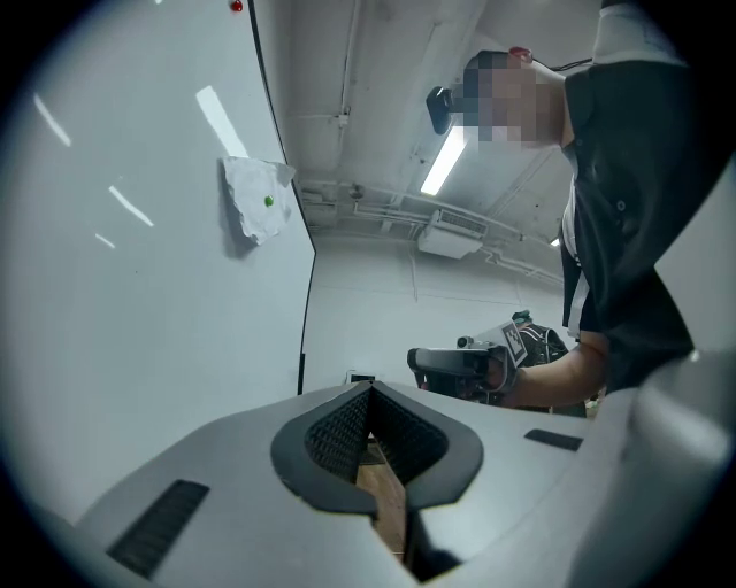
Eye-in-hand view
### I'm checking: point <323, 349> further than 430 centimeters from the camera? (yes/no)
No.

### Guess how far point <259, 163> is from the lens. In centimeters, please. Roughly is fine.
Roughly 31 centimeters.

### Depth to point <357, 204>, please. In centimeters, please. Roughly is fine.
216 centimeters or so.

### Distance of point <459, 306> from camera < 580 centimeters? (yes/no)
Yes.

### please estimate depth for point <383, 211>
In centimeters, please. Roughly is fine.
Its depth is about 233 centimeters.

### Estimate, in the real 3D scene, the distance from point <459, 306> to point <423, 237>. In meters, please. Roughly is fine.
Best guess: 1.27 meters.

